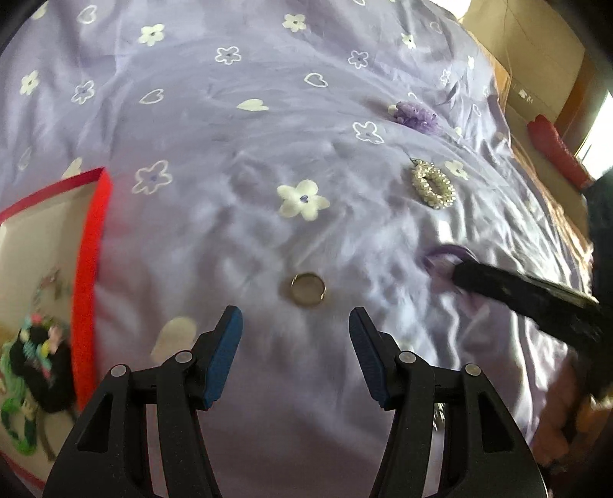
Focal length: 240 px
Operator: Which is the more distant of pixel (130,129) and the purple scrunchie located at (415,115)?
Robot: the purple scrunchie located at (415,115)
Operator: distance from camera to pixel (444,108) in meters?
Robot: 0.398 metres
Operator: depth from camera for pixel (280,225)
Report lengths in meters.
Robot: 0.175 metres
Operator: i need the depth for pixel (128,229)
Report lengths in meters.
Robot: 0.157 metres
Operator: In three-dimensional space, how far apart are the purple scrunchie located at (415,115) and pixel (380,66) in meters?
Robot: 0.178 metres
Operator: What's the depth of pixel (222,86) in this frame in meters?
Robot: 0.251 metres
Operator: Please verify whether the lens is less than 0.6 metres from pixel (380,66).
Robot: yep
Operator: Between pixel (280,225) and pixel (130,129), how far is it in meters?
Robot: 0.230 metres
